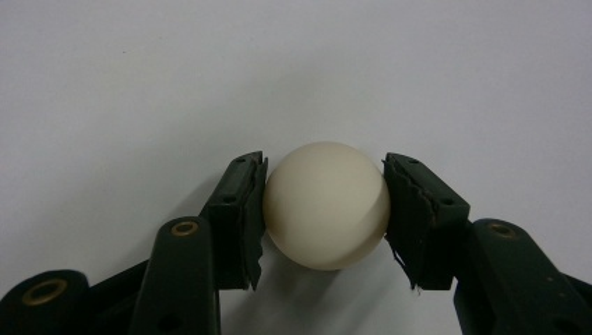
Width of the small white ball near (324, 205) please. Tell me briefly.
The real width of the small white ball near (324, 205) is roughly 3cm.
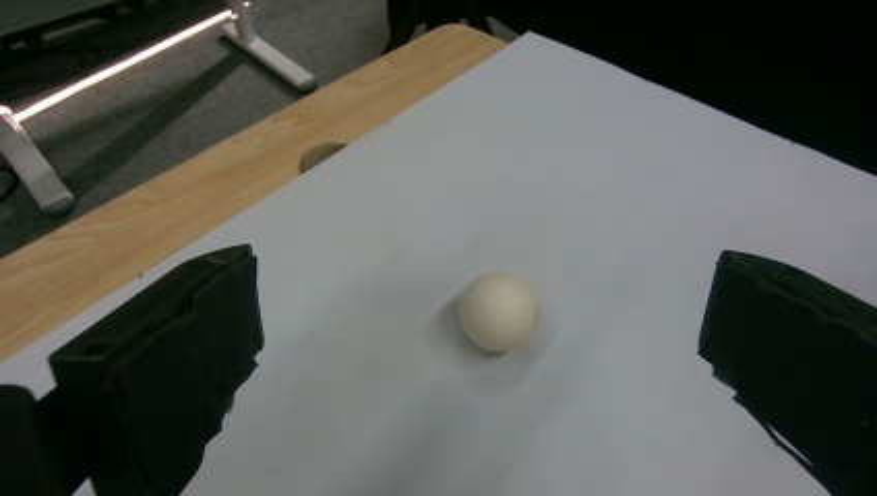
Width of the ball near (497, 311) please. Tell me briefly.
The real width of the ball near (497, 311) is roughly 4cm.
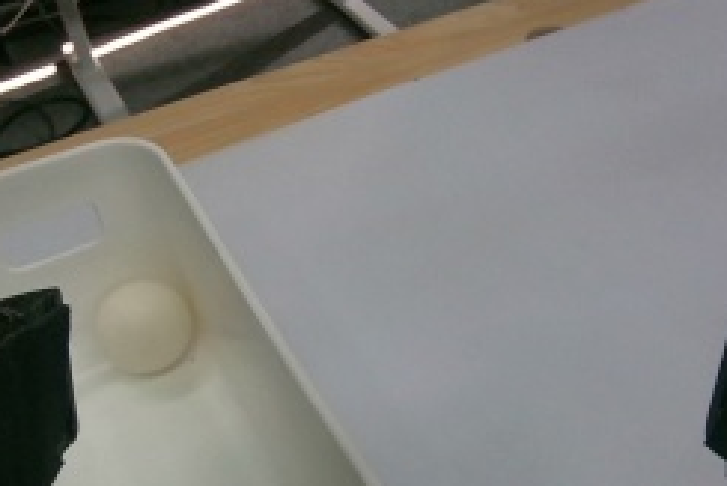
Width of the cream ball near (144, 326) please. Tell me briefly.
The real width of the cream ball near (144, 326) is roughly 4cm.
